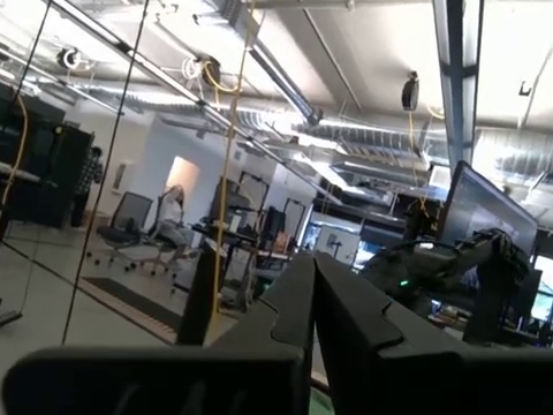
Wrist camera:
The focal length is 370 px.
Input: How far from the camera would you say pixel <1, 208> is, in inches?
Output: 99.4 inches
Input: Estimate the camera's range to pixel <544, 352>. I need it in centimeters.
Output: 3.5 centimeters
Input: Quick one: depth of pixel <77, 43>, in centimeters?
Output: 458.2 centimeters
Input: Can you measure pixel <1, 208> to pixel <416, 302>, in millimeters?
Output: 2891 millimeters
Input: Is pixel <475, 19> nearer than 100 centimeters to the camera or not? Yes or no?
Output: no
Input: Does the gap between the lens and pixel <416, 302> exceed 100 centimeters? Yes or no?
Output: no
